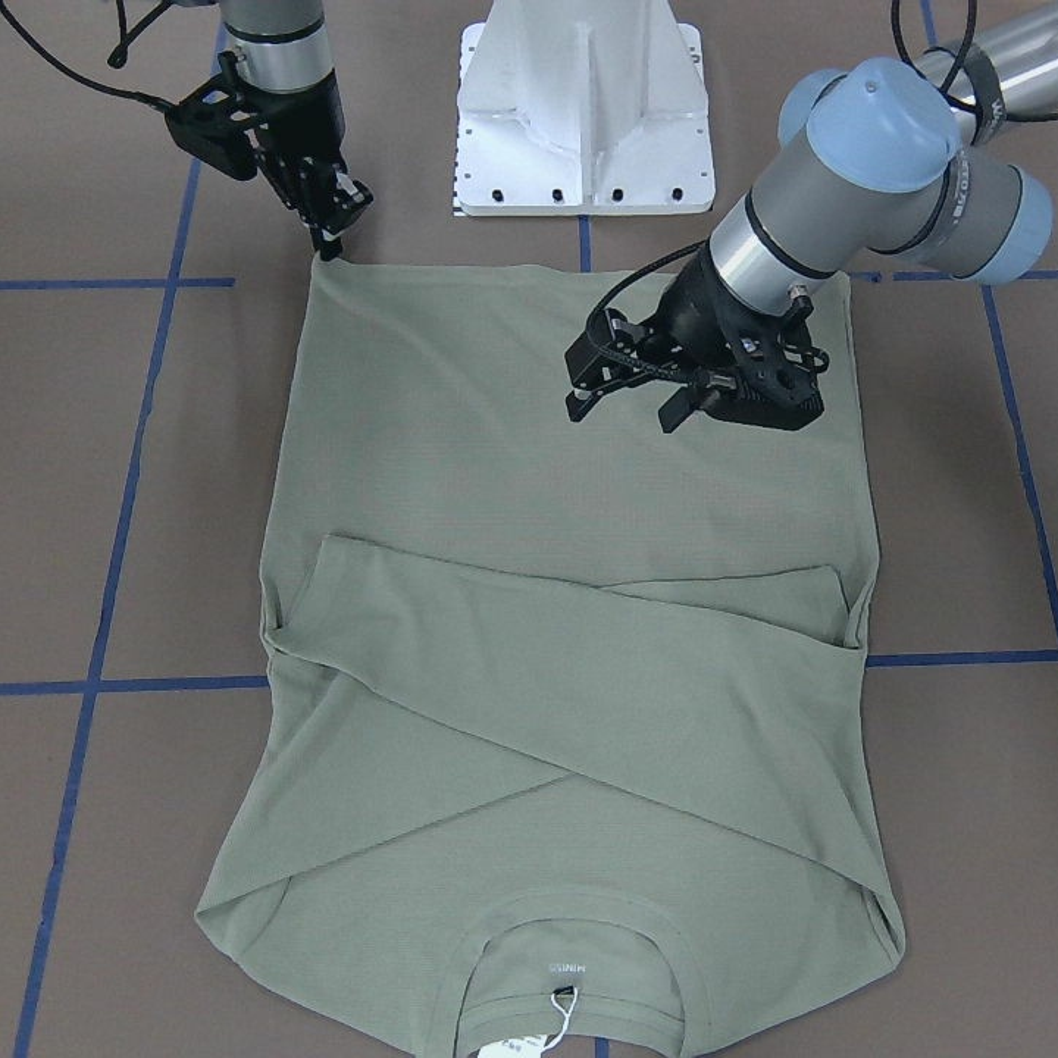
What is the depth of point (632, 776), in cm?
79.1
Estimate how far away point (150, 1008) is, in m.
0.718
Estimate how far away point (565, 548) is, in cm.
87.7
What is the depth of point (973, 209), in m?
0.611
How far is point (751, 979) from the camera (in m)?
0.737
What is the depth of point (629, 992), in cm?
73.0
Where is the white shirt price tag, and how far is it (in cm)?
(520, 1045), 71.5 cm
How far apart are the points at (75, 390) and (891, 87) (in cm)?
76.6
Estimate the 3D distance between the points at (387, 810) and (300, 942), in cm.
10.7
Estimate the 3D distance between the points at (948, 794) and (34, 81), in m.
1.151
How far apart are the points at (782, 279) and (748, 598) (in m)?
0.312
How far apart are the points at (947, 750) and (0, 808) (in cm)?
73.4
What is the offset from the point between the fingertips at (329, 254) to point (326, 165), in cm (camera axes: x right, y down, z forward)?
3.4, -4.5, -11.1
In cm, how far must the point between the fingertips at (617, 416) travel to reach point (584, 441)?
13.2
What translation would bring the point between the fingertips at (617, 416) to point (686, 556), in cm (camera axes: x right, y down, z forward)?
5.6, 11.0, 8.6
